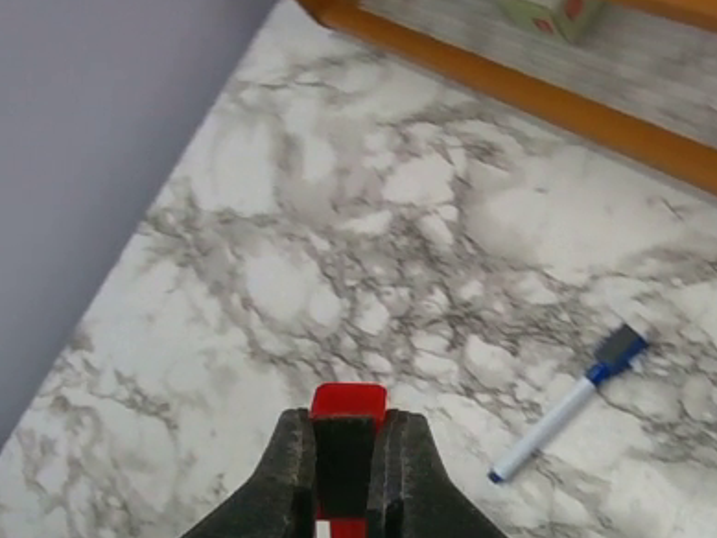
Give me the direct distance from pixel x=504, y=319 to pixel x=439, y=35. (Unit: meters) A rough figure will do. Reply in plain English.
Answer: Just about 0.23 m.
Does pixel x=373, y=374 lie farther from the camera than pixel x=317, y=19? (Y/N)
Answer: N
Say whether pixel x=260, y=192 sits closer to the lens than pixel x=445, y=365 does. (Y/N)
Answer: N
Is pixel x=439, y=35 less than 1 m out from the lens? (Y/N)
Answer: Y
Which lies at the greater depth: pixel x=504, y=319 or pixel x=15, y=483? Reply in plain English.
Answer: Looks like pixel x=15, y=483.
